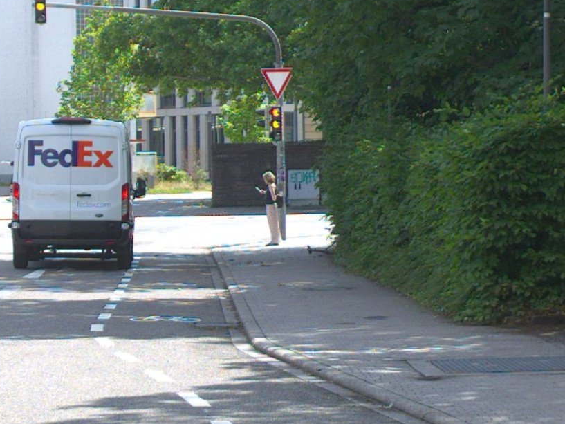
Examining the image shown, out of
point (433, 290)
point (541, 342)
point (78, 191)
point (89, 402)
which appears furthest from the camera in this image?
point (78, 191)

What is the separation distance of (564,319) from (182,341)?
3.61 meters

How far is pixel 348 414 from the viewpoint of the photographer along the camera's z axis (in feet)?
50.6

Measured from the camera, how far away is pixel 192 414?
50.5ft

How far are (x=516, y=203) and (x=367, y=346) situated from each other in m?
2.91

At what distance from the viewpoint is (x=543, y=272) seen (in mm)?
22900

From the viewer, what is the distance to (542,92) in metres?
27.7

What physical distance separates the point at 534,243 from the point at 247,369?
4547 mm

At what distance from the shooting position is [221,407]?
628 inches

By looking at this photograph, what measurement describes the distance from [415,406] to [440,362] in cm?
346

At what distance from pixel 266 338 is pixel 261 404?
6705mm

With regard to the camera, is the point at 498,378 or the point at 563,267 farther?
the point at 563,267

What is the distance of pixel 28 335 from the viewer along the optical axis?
23.2m

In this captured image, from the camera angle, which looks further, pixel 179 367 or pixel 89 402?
pixel 179 367

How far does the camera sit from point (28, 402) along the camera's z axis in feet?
53.1

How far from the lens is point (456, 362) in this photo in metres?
18.9

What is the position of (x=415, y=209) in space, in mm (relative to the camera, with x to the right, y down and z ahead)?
(1771, -33, 31611)

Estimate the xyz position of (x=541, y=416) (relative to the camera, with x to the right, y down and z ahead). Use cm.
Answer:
(159, 125, 1467)

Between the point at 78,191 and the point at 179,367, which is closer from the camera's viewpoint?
the point at 179,367

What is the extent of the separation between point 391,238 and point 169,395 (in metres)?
17.8

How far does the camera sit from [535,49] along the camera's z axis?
3294cm

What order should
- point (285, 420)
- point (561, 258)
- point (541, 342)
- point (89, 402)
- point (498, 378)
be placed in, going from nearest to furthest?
point (285, 420)
point (89, 402)
point (498, 378)
point (541, 342)
point (561, 258)

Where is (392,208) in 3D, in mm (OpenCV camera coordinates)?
(1588, -48, 34427)
